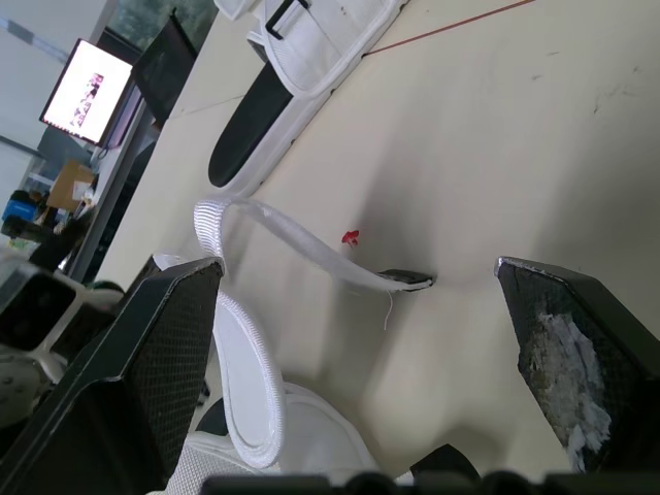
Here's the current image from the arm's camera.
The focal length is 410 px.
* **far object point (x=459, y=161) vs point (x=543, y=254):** point (x=459, y=161)
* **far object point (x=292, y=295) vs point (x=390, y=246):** point (x=292, y=295)
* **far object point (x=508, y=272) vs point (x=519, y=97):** point (x=519, y=97)
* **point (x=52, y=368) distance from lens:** 9.1 inches
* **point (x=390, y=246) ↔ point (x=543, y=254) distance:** 2.8 inches
